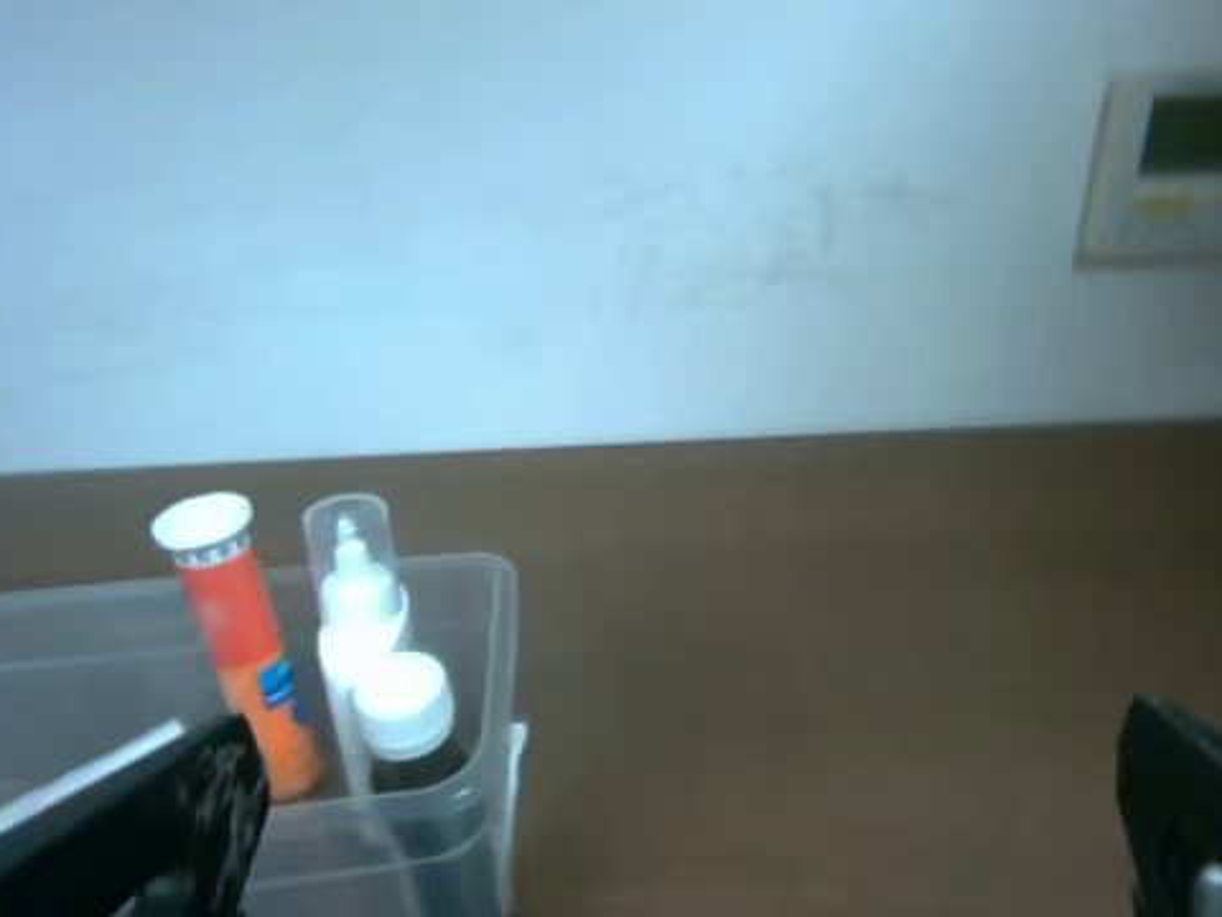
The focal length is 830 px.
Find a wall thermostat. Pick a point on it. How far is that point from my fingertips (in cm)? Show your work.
Where the fingertips would meet: at (655, 759), depth ~ 9.5 cm
Wall thermostat: at (1192, 126), depth ~ 55.3 cm
Ahead = object depth - fingertip depth = 55.3 - 9.5 = 45.8 cm
Right of the fingertips ~ 36.2 cm
Down from the fingertips ~ -25.7 cm
Total distance = sqrt(ahead**2 + right**2 + down**2) = sqrt(45.8**2 + 36.2**2 + (-25.7)**2) = 63.8 cm
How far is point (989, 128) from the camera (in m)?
0.56
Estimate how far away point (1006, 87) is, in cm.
54.5
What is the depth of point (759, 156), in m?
0.57
